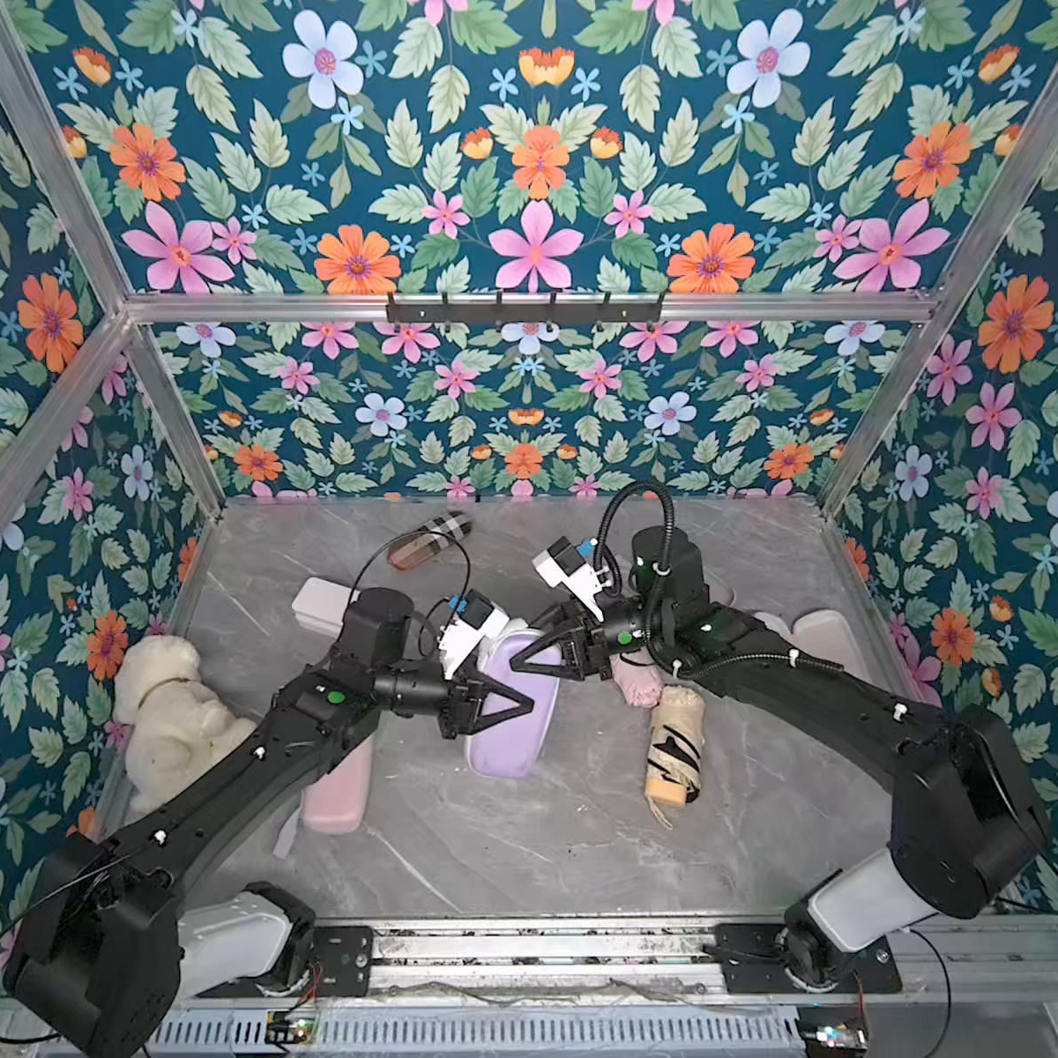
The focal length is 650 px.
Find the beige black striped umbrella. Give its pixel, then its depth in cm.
(680, 713), 91.2 cm
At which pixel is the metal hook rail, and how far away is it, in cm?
(443, 313), 93.6 cm
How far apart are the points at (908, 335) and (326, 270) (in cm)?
88.5
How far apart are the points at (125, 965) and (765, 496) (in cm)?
122.0
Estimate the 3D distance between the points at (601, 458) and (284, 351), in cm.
57.9
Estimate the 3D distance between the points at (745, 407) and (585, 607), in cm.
62.9
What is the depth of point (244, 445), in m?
1.172
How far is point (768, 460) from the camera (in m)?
1.199
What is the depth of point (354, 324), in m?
0.994
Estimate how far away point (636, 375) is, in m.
1.067
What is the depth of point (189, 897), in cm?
44.9
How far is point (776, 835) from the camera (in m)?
0.844
